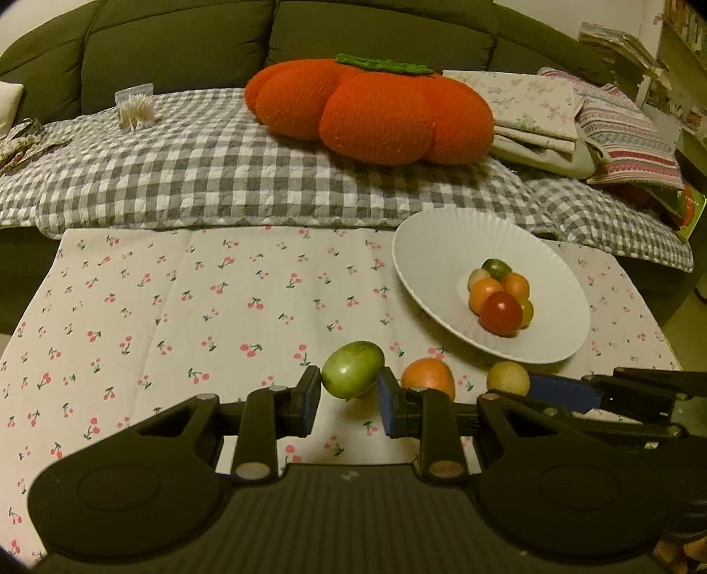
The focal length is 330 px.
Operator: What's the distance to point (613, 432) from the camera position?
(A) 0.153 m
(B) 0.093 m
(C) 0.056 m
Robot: (B)
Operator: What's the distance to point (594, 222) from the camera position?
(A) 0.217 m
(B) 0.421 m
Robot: (B)
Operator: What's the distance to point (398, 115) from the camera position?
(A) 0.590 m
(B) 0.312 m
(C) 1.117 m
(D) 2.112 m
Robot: (B)
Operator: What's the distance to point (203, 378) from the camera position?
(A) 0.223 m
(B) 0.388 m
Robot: (A)
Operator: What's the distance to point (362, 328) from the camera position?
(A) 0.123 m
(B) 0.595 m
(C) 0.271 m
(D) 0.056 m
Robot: (C)
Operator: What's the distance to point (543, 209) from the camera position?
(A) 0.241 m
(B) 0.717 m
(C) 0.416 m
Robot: (C)
